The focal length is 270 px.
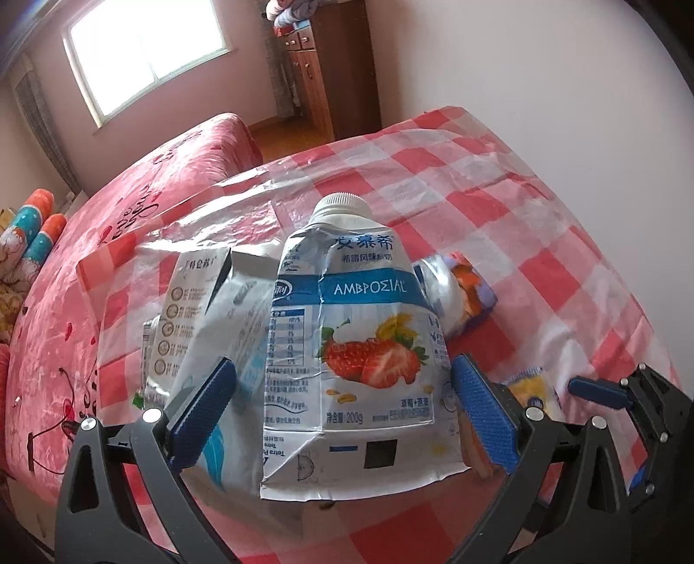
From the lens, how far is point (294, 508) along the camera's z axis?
12.8 centimetres

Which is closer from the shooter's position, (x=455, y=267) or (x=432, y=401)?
(x=432, y=401)

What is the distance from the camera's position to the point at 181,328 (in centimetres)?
15.5

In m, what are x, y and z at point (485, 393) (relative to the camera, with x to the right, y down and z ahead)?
(0.049, 0.038, 0.077)

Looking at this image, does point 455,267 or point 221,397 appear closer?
point 221,397

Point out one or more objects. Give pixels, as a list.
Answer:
- blown-out window (143, 52)

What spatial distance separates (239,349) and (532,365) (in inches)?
7.88

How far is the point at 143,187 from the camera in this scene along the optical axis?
2.469 ft

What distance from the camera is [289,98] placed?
6.149 ft

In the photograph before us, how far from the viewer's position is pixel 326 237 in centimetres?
13.1

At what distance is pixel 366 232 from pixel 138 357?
262 mm

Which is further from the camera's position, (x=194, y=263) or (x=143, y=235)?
(x=143, y=235)

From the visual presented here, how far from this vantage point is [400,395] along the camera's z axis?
93mm

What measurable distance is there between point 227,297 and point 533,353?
8.54 inches

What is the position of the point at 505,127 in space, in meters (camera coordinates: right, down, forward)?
(0.496, -0.476, 0.595)

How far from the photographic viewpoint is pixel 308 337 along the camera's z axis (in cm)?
10.5

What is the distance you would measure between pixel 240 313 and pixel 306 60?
1.642m

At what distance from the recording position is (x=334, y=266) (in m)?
0.122
